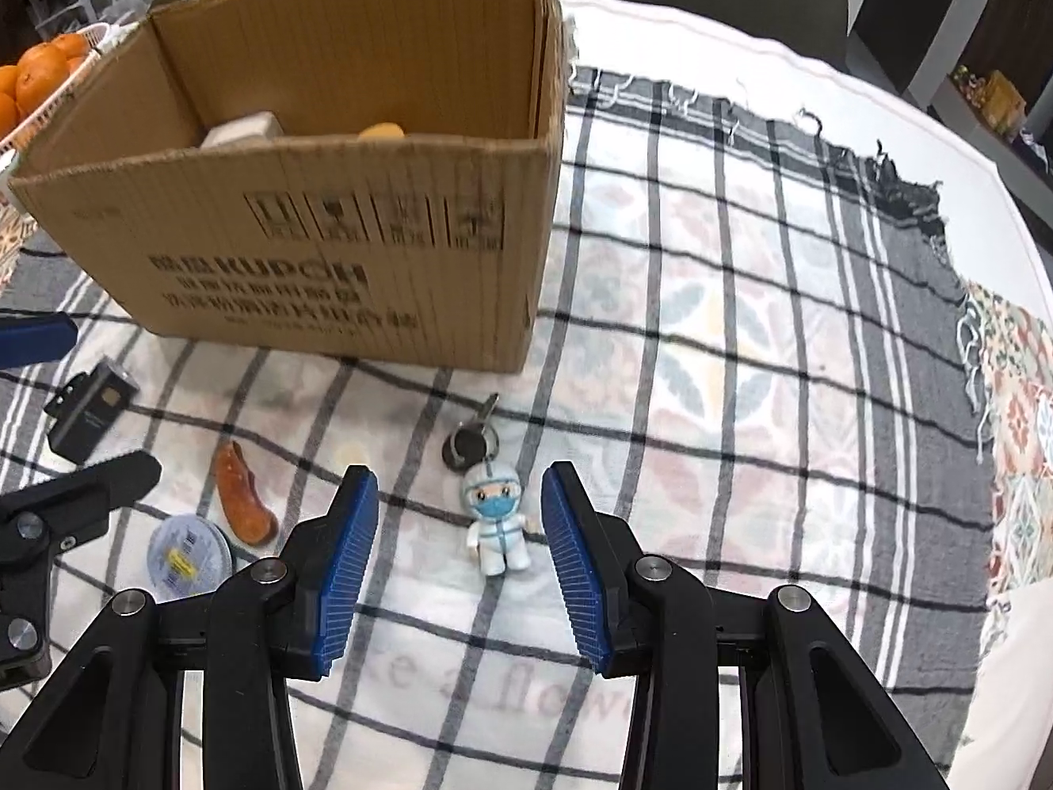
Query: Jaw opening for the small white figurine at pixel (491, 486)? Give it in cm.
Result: I'd estimate 2.2 cm.
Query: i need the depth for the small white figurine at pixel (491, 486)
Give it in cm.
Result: It's roughly 20.4 cm from the lens.
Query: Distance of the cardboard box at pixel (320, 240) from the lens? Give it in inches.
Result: Depth: 6.2 in.
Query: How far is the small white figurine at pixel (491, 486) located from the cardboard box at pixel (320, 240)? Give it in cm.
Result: Estimated: 12.3 cm.
